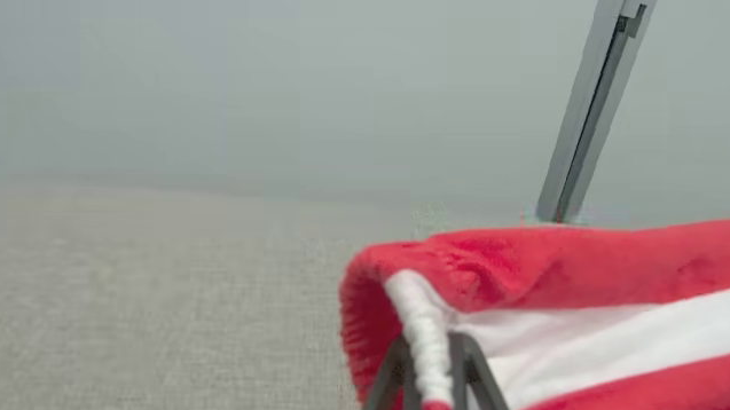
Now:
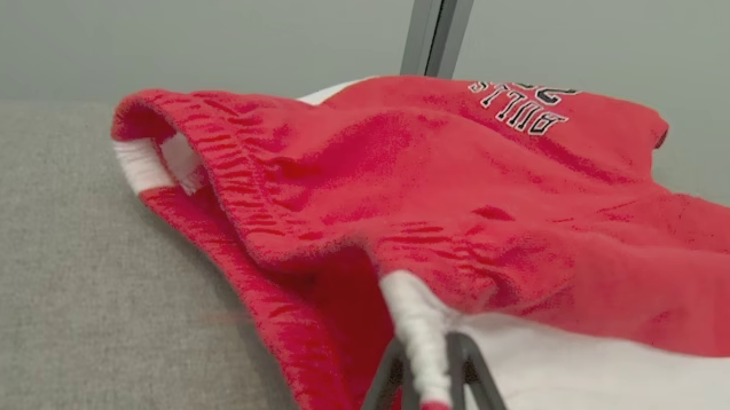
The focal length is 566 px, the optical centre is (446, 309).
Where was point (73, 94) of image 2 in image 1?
[301, 196]
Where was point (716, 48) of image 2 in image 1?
out of view
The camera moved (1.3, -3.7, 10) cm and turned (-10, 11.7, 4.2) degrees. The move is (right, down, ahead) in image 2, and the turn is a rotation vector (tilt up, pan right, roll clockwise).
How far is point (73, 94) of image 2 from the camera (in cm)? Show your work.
Match in image 1: (301, 196)
Lens distortion: too large to triangulate
Estimated depth ≈ 48.4 cm
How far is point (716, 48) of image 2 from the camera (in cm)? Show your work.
Match in image 1: out of view, so can't triangulate
Estimated depth ≈ 72.0 cm
